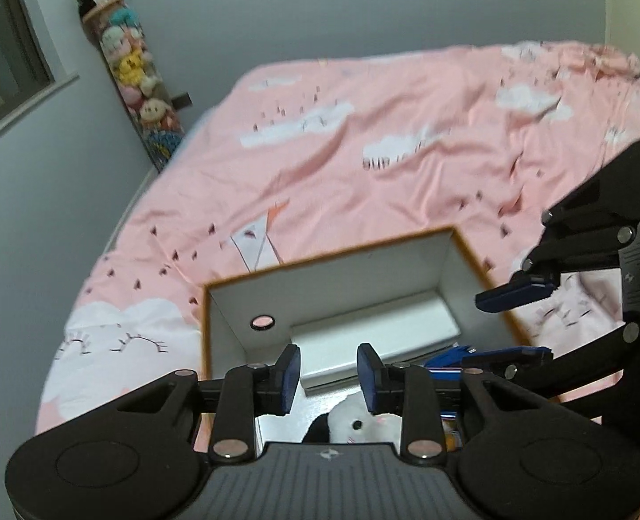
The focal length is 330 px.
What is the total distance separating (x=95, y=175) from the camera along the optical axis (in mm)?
1360

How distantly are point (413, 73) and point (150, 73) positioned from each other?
163.0cm

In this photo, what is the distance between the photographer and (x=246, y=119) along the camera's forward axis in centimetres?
72.7

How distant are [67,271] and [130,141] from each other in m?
0.915

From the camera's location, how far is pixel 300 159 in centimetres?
51.1

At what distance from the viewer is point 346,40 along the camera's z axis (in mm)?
1520

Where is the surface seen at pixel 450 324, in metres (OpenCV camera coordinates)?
(0.124, 0.061, 0.293)

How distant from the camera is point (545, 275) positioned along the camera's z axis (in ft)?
0.527

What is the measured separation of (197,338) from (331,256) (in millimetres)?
157

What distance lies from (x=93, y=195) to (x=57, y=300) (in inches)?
22.40

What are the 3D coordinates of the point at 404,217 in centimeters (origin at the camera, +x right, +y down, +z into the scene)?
(10.7, -5.4, 40.8)

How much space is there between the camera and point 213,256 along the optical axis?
0.398 metres

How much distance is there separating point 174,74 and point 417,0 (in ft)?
4.718

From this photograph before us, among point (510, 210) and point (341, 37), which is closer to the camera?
point (510, 210)

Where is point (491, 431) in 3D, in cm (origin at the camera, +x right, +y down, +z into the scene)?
(3.8, 3.7, 5.8)

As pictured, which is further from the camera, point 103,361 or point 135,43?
point 135,43

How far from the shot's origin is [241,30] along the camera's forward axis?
1.458 m

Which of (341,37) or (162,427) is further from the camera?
(341,37)

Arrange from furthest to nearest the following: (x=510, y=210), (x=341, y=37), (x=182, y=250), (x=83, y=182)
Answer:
(x=341, y=37) → (x=83, y=182) → (x=182, y=250) → (x=510, y=210)

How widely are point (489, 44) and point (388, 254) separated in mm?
1982

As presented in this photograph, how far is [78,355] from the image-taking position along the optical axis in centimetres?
25.5

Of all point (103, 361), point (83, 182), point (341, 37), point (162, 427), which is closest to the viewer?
point (162, 427)

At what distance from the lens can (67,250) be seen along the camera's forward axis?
114.0 cm
